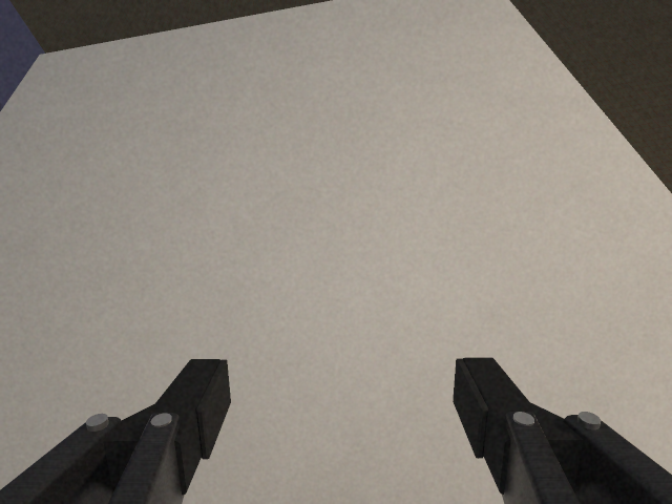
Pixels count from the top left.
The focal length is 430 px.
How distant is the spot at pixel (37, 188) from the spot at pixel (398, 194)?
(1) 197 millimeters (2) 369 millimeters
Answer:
2
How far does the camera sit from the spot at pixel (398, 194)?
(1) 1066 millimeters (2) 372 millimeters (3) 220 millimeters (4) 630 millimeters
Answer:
2
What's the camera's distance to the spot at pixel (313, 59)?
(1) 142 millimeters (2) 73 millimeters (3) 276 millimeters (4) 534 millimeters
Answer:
4
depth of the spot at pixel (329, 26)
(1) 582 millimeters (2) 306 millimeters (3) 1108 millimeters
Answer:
1
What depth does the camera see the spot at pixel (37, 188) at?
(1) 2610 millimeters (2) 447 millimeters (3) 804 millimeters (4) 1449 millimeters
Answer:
2
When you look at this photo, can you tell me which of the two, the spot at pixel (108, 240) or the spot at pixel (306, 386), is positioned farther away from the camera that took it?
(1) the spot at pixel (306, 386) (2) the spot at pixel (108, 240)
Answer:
2
